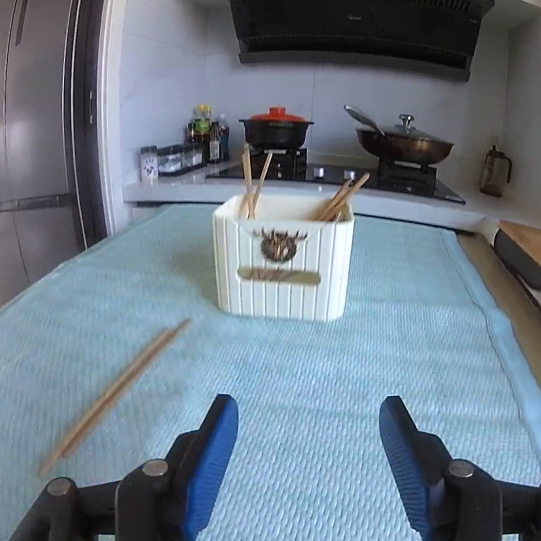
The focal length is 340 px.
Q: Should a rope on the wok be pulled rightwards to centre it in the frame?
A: no
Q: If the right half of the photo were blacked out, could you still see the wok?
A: no
